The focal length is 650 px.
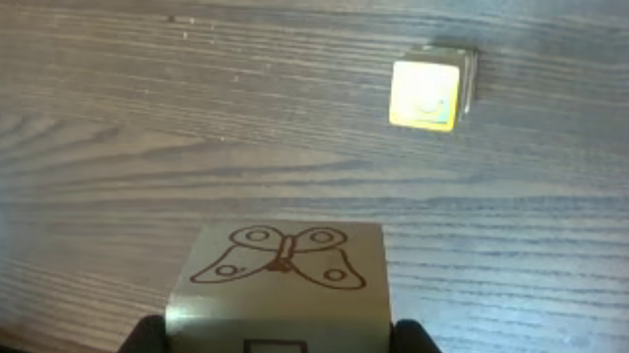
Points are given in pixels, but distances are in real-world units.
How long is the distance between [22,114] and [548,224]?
1.234ft

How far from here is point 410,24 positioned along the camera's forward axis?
37.2 centimetres

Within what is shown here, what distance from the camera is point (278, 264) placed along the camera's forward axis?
95mm

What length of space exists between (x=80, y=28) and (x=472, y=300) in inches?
12.55

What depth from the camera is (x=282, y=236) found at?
10.2 cm

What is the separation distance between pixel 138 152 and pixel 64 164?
0.220 ft

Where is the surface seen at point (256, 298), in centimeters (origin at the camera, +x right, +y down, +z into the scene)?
(-0.8, 1.6, 8.8)

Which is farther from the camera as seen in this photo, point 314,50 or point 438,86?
point 314,50

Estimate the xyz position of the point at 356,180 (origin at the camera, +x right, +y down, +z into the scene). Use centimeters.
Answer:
(2.6, 0.2, 41.0)

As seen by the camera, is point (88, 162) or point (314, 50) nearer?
point (314, 50)

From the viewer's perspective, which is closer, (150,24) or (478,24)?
(478,24)

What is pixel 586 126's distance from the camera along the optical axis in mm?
357

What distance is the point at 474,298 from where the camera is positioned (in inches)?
16.02

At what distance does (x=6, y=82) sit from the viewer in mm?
479

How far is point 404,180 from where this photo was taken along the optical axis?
40.0 centimetres

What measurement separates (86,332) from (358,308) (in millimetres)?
482

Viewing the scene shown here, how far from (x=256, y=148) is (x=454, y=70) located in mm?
176

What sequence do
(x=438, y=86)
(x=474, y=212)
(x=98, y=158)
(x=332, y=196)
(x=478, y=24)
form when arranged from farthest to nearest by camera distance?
(x=98, y=158), (x=332, y=196), (x=474, y=212), (x=478, y=24), (x=438, y=86)

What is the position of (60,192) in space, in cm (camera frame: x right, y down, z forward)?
(-19.2, 1.2, 48.9)

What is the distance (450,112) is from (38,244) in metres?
0.363

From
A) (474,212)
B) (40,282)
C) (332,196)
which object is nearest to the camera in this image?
(474,212)

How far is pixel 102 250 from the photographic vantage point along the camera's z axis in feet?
1.611

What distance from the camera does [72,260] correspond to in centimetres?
50.4
